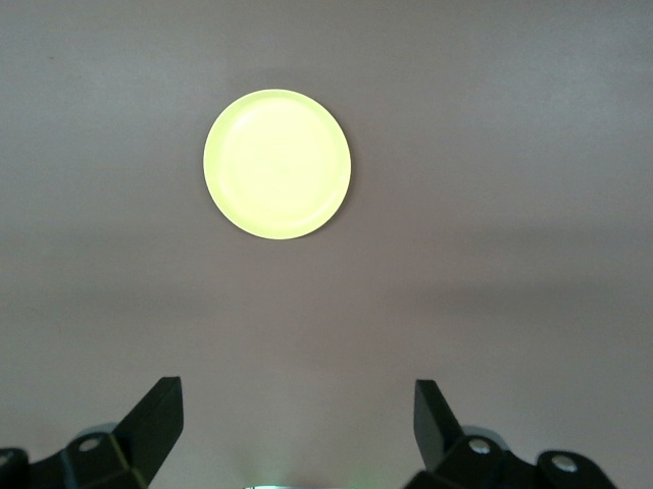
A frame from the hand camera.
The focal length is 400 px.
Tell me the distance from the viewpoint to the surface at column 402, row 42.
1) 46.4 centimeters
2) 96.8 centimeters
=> 1
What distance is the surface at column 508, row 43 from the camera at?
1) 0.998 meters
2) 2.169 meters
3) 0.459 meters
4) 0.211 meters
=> 3
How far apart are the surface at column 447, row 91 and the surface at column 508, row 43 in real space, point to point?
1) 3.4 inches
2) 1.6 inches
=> 1
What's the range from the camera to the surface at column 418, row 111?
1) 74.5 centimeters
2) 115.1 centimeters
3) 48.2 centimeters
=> 3
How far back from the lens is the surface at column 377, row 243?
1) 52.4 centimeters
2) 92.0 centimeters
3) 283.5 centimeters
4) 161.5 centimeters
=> 1
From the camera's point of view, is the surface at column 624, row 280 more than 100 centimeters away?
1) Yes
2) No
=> 2
